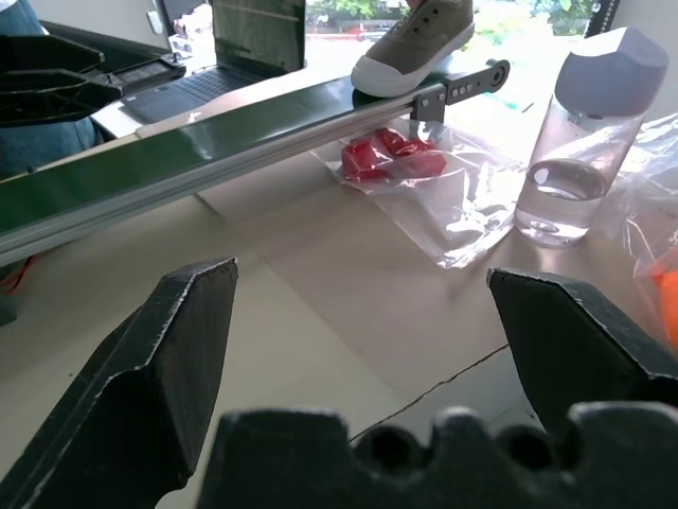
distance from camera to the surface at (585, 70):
26.8 cm.
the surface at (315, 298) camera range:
31.5 cm.
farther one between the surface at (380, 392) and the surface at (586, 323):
The surface at (380, 392).
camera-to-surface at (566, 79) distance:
28.1 cm.
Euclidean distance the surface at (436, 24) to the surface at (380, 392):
36.4 cm.
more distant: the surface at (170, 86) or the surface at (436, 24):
The surface at (170, 86).
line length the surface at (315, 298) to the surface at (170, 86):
73.1 cm.
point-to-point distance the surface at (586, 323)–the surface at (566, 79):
27.5 cm.
